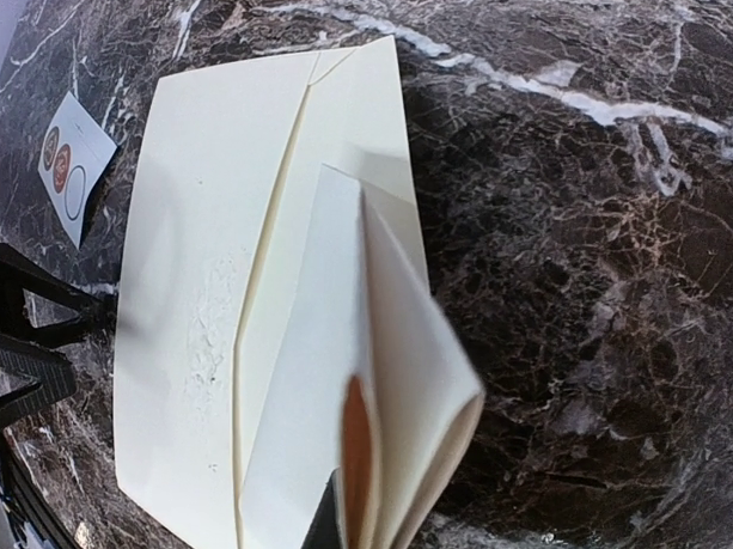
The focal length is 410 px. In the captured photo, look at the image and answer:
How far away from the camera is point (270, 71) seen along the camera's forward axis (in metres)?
0.141

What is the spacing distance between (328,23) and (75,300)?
0.170 meters

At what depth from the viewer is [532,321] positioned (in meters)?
0.103

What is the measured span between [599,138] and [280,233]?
10.3cm

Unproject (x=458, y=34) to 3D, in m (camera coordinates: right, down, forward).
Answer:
(0.030, -0.076, 0.112)

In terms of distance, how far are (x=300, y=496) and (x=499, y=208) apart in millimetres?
111

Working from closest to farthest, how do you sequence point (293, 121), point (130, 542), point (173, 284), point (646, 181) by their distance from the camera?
1. point (646, 181)
2. point (293, 121)
3. point (173, 284)
4. point (130, 542)

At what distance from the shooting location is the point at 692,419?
8.2 centimetres

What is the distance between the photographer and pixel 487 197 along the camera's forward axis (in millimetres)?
109

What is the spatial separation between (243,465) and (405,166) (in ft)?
0.396

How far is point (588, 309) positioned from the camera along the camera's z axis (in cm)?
9.7

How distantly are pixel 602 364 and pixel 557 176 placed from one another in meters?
0.051

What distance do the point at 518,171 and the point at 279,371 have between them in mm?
96

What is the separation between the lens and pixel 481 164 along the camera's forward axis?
0.359 ft

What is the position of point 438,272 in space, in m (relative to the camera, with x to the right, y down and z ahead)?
(0.020, -0.001, 0.114)

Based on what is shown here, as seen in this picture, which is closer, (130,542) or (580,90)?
(580,90)

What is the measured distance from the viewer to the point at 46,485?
0.233 meters

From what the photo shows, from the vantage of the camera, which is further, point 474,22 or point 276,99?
point 276,99

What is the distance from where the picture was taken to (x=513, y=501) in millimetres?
101

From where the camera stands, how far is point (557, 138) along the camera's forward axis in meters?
0.100

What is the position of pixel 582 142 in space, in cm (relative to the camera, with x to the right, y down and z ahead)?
(5.9, -3.6, 9.8)

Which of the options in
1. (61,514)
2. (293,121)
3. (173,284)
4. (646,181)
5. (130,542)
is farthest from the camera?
(61,514)

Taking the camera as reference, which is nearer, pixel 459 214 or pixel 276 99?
pixel 459 214
